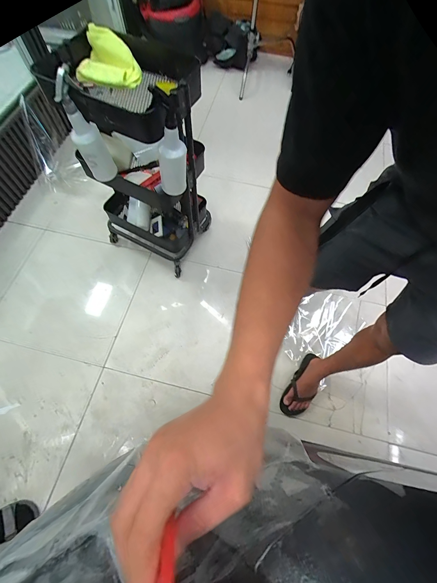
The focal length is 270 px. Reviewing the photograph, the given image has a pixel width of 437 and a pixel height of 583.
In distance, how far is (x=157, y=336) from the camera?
1.263m

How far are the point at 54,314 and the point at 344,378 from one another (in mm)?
1426

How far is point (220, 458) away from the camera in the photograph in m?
0.193

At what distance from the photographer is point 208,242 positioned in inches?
60.11

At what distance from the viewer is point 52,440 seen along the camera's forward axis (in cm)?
105.3

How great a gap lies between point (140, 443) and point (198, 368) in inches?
14.32

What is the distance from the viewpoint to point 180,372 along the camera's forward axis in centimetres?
117.8

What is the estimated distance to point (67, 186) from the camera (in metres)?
1.556

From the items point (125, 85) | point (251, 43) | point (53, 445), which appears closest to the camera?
point (125, 85)

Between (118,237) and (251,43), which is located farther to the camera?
(251,43)

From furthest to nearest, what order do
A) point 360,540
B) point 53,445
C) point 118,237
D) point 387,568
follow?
point 118,237 → point 53,445 → point 360,540 → point 387,568

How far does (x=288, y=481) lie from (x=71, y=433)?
3.496 ft

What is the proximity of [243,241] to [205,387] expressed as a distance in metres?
0.953

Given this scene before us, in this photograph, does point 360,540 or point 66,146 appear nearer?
point 360,540

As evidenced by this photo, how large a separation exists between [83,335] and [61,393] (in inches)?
9.90

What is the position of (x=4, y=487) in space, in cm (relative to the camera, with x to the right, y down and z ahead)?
(-77.3, 70.6, 98.4)

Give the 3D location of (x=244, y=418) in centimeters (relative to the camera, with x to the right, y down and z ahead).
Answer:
(2.1, 10.3, 22.2)

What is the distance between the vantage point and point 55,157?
4.960 feet

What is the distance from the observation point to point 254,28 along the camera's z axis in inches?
67.58

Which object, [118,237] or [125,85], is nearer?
[125,85]

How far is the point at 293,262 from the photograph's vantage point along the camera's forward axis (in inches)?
12.57

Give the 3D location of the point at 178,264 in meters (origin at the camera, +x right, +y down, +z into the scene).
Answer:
(-0.195, -0.129, 1.320)

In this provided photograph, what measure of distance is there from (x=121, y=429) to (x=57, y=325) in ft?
1.937
